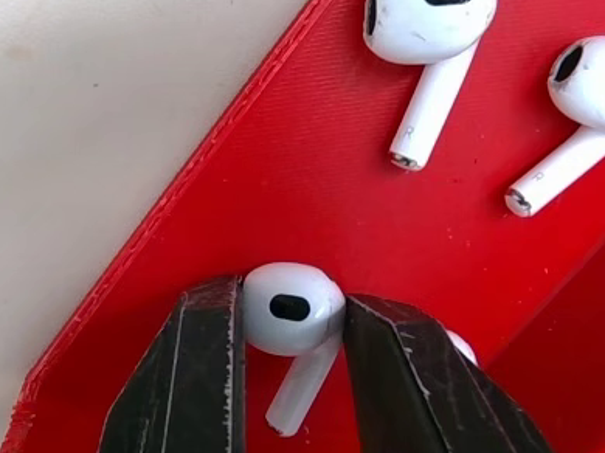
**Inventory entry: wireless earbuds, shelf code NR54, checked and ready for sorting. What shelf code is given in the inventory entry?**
The shelf code is NR54.

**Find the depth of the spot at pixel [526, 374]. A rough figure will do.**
about 4 inches

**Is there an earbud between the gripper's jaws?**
Yes, there is one.

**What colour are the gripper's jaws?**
Black

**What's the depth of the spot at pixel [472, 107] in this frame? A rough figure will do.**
about 4 inches

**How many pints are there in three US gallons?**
There are 24 US pints in three US gallons.

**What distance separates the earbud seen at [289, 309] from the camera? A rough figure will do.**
about 4 inches

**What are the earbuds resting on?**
The earbuds are resting on a red surface with a stitched-looking edge.

